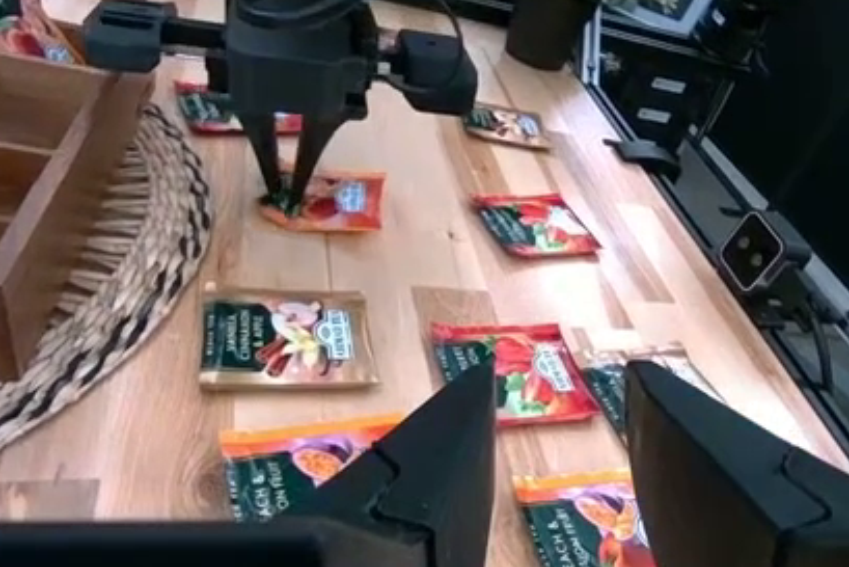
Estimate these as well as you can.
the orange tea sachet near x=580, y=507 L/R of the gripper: Right.
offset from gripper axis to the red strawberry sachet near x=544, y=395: Right 0.009 m, down 0.113 m.
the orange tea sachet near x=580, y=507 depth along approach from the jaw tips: 0.143 m.
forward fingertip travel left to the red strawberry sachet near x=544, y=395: 0.197 m.
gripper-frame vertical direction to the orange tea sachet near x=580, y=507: Down.
